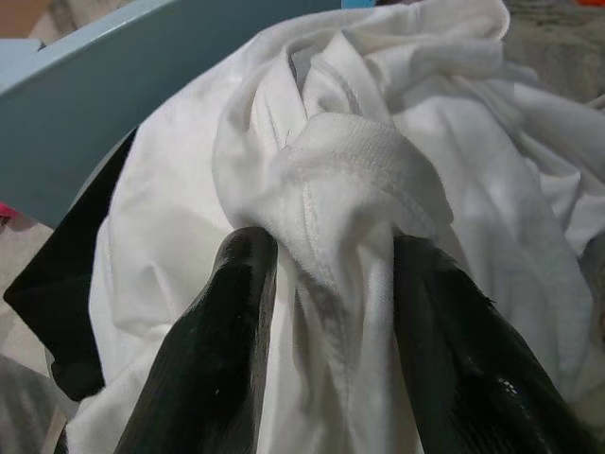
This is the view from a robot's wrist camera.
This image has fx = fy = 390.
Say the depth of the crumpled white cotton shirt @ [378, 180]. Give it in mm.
Roughly 89 mm.
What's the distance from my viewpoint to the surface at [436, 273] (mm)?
73 mm from the camera.
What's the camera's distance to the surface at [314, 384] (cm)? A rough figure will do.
That's 9 cm.
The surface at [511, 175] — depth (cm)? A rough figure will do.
Roughly 17 cm from the viewpoint.
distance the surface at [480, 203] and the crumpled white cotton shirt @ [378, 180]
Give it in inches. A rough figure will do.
It comes to 3 in.
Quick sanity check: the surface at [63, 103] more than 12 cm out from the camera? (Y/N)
Y
